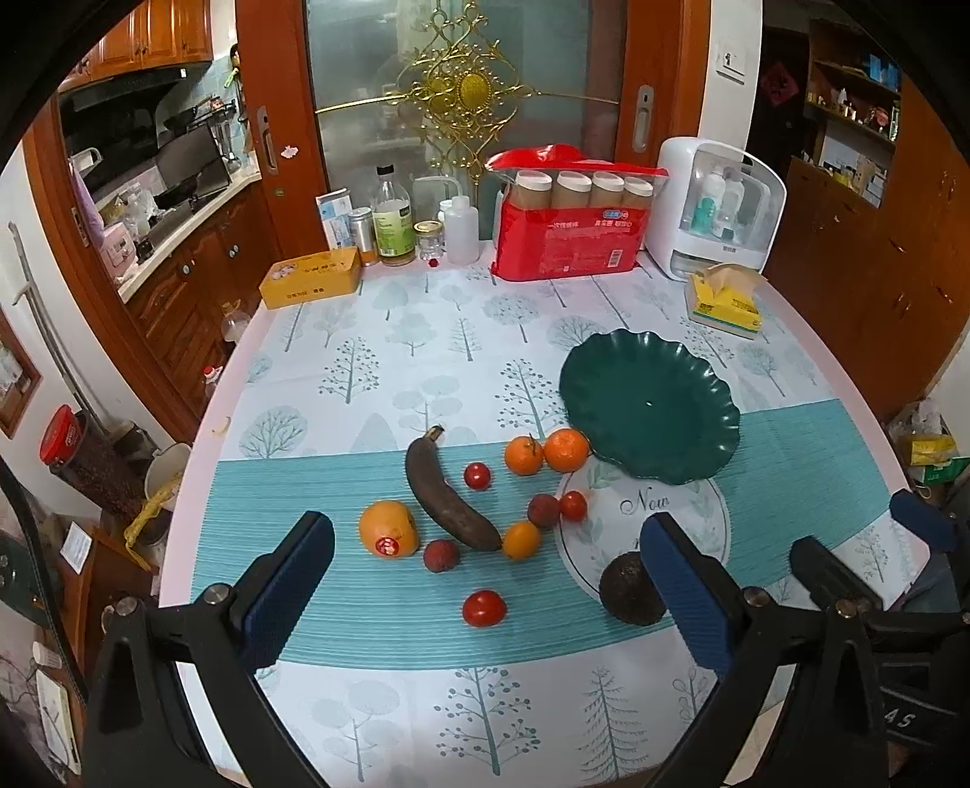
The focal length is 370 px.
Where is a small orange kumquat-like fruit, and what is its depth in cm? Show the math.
Pixel: (521, 539)
Opposite edges: (502, 540), (542, 540)
Size in pixels = 542 − 502 = 40 px
True size ≈ 3.6 cm
Distance from the camera = focal length × true size ÷ size in pixels = 370 × 3.6 ÷ 40 = 33.3 cm
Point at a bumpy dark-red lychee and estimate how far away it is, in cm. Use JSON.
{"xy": [542, 510], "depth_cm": 33.1}
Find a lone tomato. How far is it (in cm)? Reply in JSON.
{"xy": [484, 608], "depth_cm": 27.3}
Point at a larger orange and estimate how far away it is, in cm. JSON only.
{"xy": [388, 528], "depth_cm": 29.9}
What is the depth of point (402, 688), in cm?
24.8
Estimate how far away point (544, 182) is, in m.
0.475
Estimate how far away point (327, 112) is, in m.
0.491
